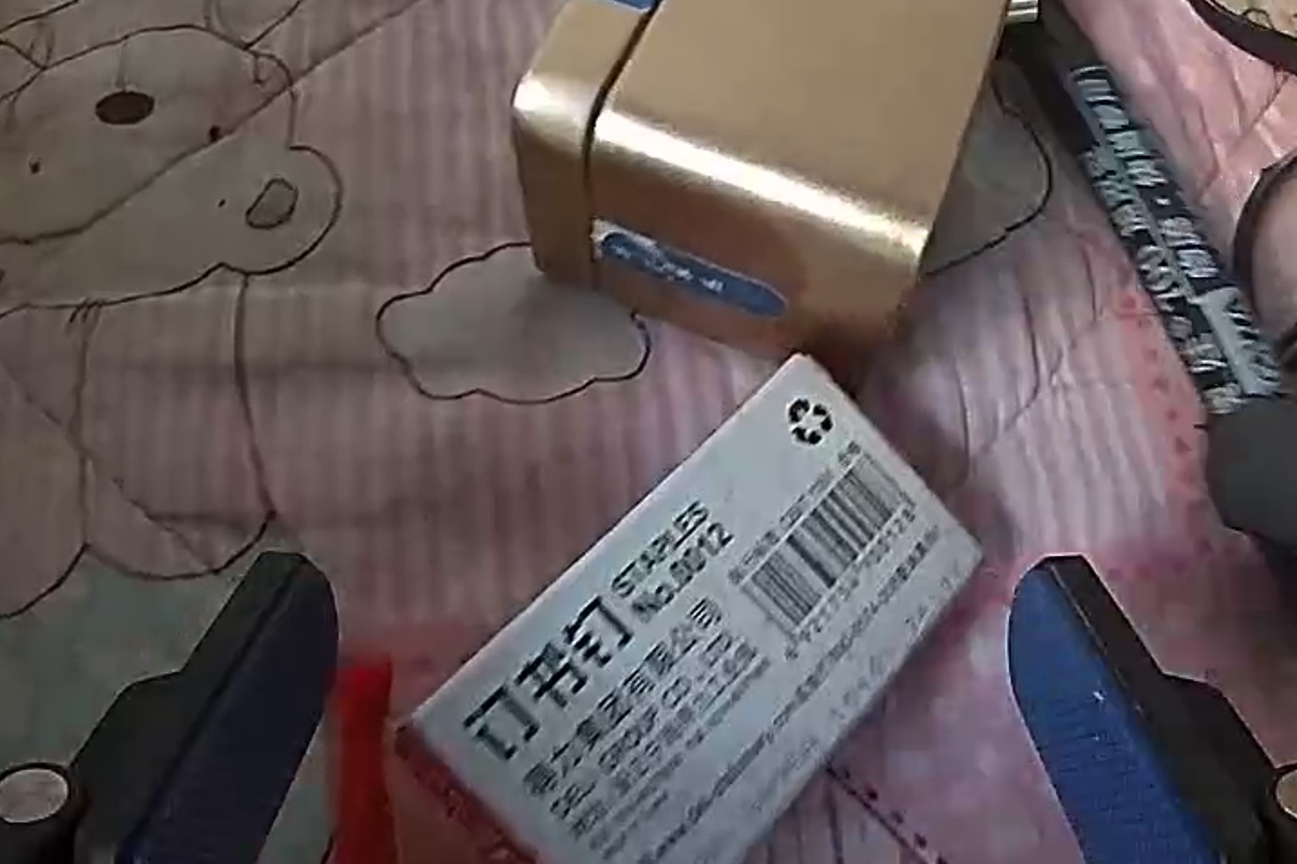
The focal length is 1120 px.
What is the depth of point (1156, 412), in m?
0.161
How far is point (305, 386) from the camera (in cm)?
15.7
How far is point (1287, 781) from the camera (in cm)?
7.3
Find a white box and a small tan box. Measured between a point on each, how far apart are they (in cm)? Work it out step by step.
White box: at (656, 709), depth ≈ 11.4 cm
Small tan box: at (747, 104), depth ≈ 12.9 cm
Gap across the image ≈ 6.8 cm
Depth gap = 12.9 - 11.4 = 1.5 cm
Total distance = √(gap across the image² + depth gap²) = √(6.8² + 1.5²) = 7.0 cm
